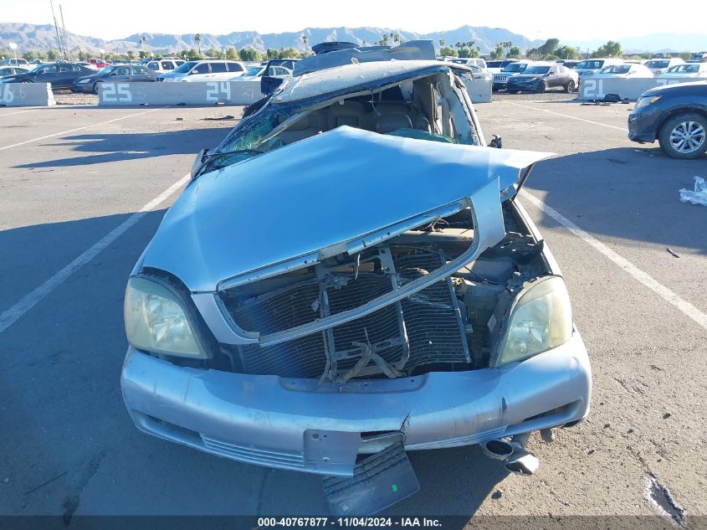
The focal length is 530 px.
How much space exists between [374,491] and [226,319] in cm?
93

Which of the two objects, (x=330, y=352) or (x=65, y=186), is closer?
(x=330, y=352)

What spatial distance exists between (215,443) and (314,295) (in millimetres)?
786

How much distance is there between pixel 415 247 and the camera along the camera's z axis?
294 cm

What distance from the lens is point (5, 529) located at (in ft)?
7.18

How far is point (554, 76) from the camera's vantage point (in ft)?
79.4

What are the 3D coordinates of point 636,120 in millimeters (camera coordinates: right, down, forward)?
(4826, -2470, 8992)

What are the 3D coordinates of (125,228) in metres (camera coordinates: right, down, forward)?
(-2.52, -0.40, 5.84)

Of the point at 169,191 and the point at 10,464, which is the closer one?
the point at 10,464

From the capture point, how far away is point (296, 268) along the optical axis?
2.13m

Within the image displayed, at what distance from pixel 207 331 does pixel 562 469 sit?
1.75 metres

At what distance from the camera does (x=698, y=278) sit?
446cm

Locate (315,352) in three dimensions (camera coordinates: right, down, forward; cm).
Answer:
(-17, 40, 238)

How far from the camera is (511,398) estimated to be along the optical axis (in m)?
2.08

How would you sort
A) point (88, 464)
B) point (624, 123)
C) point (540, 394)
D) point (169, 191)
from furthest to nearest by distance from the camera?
point (624, 123), point (169, 191), point (88, 464), point (540, 394)

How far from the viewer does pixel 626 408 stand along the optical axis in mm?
2848

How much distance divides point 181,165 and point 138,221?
3.46 metres

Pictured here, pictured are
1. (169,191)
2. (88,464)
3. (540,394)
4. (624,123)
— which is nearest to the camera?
(540,394)

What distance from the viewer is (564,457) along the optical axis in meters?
2.53

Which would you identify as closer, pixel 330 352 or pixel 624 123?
pixel 330 352

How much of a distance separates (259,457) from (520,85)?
83.9ft

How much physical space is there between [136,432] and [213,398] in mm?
952

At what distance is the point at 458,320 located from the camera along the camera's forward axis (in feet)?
8.07
